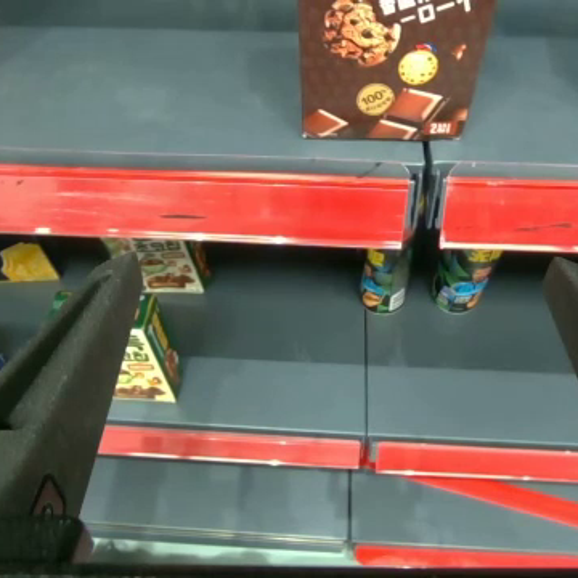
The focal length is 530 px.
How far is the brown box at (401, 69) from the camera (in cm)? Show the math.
Actual size ≈ 9.5 cm
Edge pixels: (301, 69), (479, 69)
Size in the image = 479 - 301 = 178 px
Distance = focal length × actual size / size in the image = 530 × 9.5 / 178 = 28.3 cm
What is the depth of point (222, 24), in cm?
36.5
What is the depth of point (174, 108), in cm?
31.6
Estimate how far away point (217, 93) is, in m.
0.32
